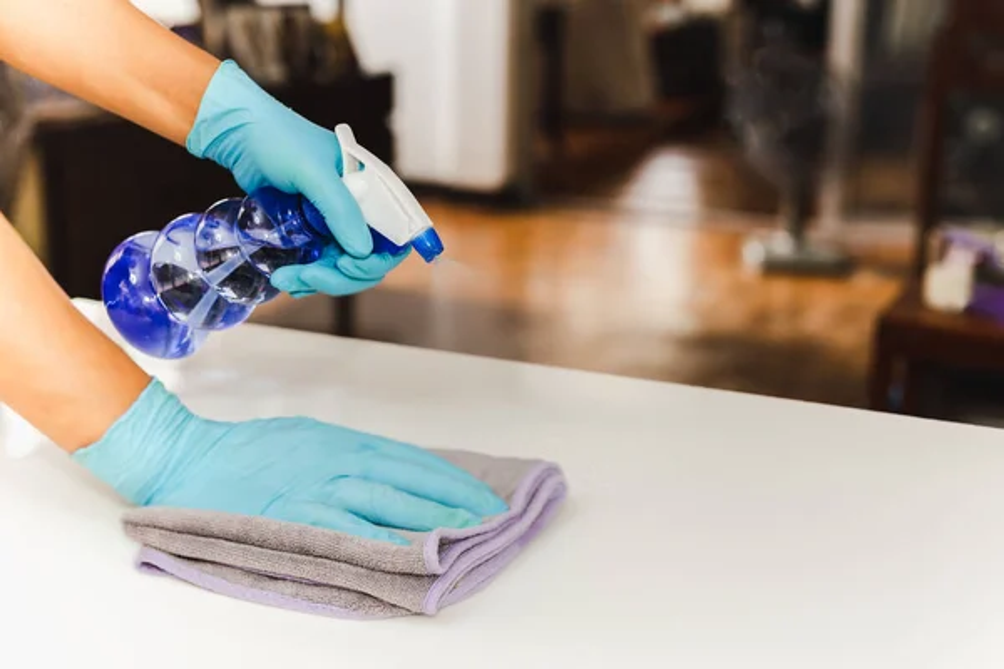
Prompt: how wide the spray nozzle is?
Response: I'd put it at 1.0 inches.

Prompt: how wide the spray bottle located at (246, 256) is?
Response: I'd put it at 2.2 inches.

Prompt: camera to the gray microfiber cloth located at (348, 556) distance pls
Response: Around 39.0 inches.

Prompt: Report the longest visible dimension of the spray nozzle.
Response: About 3.2 inches, I think.

